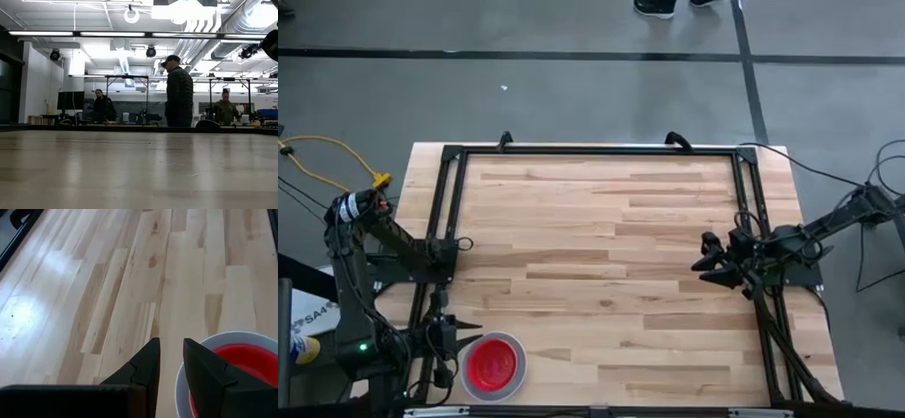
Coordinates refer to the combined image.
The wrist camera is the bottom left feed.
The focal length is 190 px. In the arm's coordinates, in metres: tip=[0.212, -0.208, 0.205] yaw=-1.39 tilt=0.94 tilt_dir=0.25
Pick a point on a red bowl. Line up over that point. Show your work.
Red bowl: at (256, 363)
Where the gripper would land: (174, 396)
Gap right in the image ≈ 0.106 m
Gap up in the image ≈ 0.035 m
Image right, in the arm's axes = (cos(yaw), sin(yaw)) = (cos(-1.39), sin(-1.39)) = (0.180, -0.984)
Image up, in the arm's axes = (-sin(yaw), cos(yaw)) = (0.984, 0.180)
Move = gap right · image right + gap up · image up = 0.106 · (0.180, -0.984) + 0.035 · (0.984, 0.180) = (0.054, -0.098) m
Target = tip + move = (0.212, -0.208) + (0.054, -0.098) = (0.266, -0.306) m
Distance to move = √(0.054² + (-0.098)²) = 0.112 m
Lined up before the move (within 0.02 m)? 0.112 ≥ 0.02, so no
